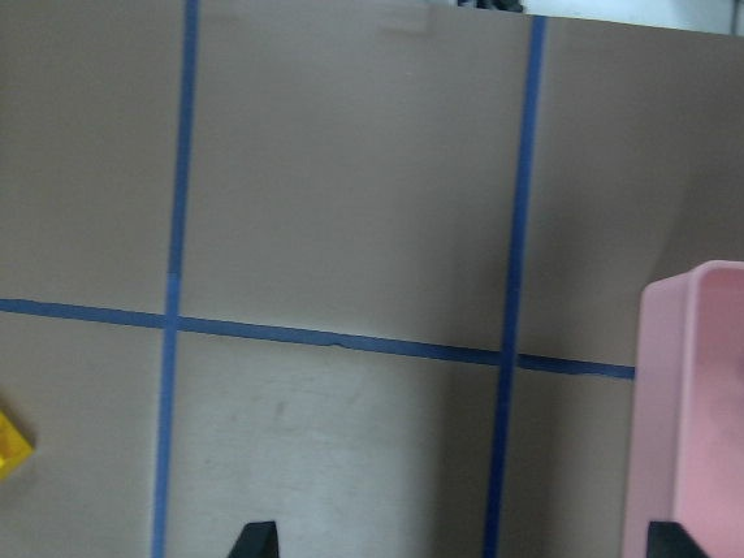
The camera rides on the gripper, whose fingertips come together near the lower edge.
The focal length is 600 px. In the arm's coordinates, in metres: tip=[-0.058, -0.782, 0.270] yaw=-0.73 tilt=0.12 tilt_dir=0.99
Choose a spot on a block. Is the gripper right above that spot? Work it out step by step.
Block: at (16, 449)
Where the gripper would land: (447, 394)
Gap right in the image ≈ -0.310 m
Gap up in the image ≈ -0.032 m
Image right, in the arm's axes = (cos(yaw), sin(yaw)) = (cos(-0.73), sin(-0.73)) = (0.745, -0.667)
Image up, in the arm's axes = (-sin(yaw), cos(yaw)) = (0.667, 0.745)
Move = gap right × image right + gap up × image up = -0.310 × (0.745, -0.667) + (-0.032) × (0.667, 0.745) = (-0.252, 0.183) m
Goal = tip + move = (-0.058, -0.782) + (-0.252, 0.183) = (-0.310, -0.599) m
Length of the move = √((-0.252)² + 0.183²) = 0.311 m
Lined up (within 0.02 m)? 0.311 ≥ 0.02, so no
